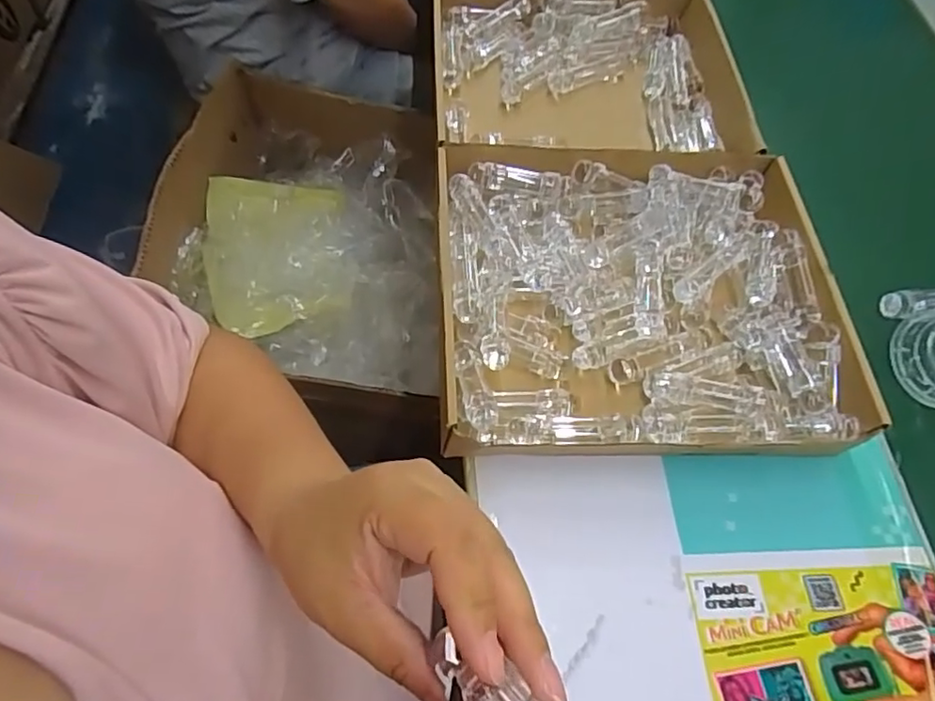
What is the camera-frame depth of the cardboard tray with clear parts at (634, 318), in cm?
49.8
